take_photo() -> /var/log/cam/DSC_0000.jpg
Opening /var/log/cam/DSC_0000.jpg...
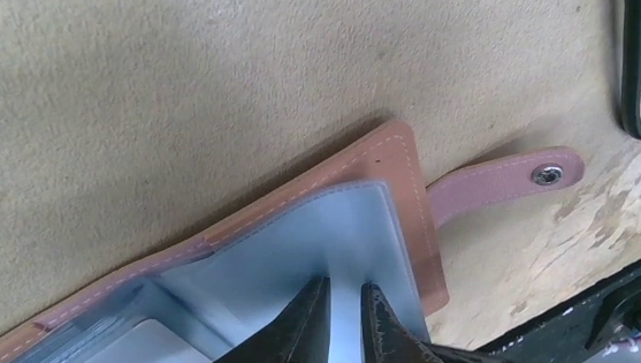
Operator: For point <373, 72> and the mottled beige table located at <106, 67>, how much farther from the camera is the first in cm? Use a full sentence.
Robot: The depth offset of point <373, 72> relative to the mottled beige table located at <106, 67> is 2.8 cm.
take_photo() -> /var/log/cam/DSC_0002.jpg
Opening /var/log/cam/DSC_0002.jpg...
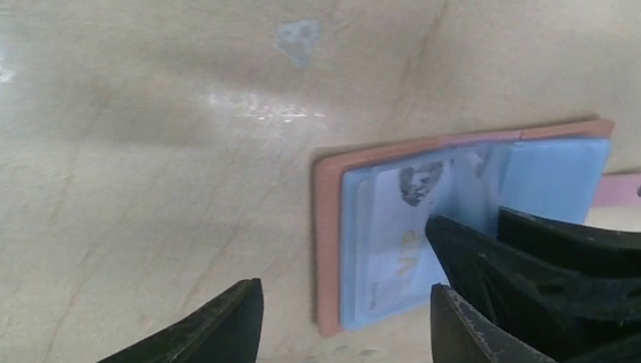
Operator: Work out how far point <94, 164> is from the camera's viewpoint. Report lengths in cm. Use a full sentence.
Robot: Point <94, 164> sits 17.9 cm from the camera.
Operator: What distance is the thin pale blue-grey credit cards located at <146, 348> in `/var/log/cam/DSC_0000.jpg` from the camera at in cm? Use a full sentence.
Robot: The image puts the thin pale blue-grey credit cards located at <146, 348> in `/var/log/cam/DSC_0000.jpg` at a depth of 13.4 cm.
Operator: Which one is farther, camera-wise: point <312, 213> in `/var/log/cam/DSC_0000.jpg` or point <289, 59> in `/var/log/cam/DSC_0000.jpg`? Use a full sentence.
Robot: Of point <312, 213> in `/var/log/cam/DSC_0000.jpg` and point <289, 59> in `/var/log/cam/DSC_0000.jpg`, the more distant from the viewpoint is point <312, 213> in `/var/log/cam/DSC_0000.jpg`.
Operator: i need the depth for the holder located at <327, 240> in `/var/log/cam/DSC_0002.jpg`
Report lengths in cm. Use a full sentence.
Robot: The holder located at <327, 240> in `/var/log/cam/DSC_0002.jpg` lies at roughly 22.9 cm from the camera.
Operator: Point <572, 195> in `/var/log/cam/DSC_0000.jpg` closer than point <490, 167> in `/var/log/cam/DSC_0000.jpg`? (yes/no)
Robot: no
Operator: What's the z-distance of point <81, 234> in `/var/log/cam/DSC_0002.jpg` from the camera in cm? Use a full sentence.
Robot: The depth at point <81, 234> in `/var/log/cam/DSC_0002.jpg` is 19.1 cm.
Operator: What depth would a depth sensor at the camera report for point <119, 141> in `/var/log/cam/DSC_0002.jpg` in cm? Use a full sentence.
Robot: From the lens, point <119, 141> in `/var/log/cam/DSC_0002.jpg` is about 17.7 cm away.
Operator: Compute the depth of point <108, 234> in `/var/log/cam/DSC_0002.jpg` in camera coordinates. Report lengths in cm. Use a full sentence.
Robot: The range from the camera to point <108, 234> in `/var/log/cam/DSC_0002.jpg` is 19.5 cm.
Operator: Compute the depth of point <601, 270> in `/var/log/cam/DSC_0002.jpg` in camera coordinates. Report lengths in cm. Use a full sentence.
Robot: The distance between the lens and point <601, 270> in `/var/log/cam/DSC_0002.jpg` is 18.1 cm.
